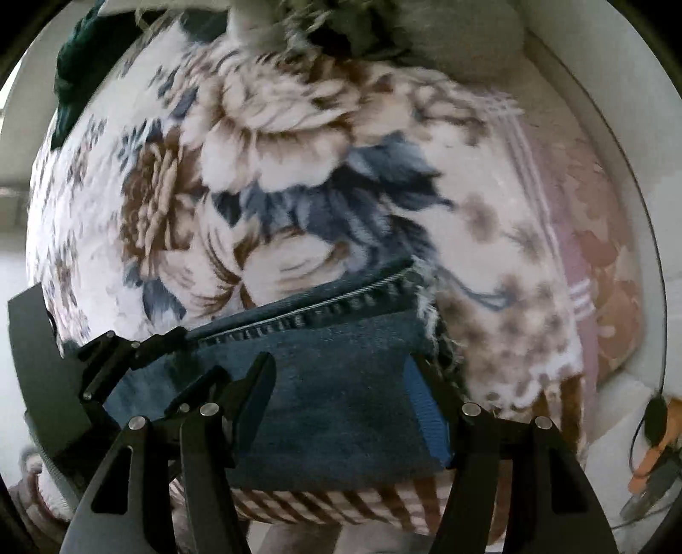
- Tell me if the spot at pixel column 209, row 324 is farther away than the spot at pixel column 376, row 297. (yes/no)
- yes
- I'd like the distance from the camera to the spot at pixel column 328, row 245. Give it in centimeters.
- Looks like 16.0 centimetres.
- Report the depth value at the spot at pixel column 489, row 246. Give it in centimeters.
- 13.4 centimetres, roughly.
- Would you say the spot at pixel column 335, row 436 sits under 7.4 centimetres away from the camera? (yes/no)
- no
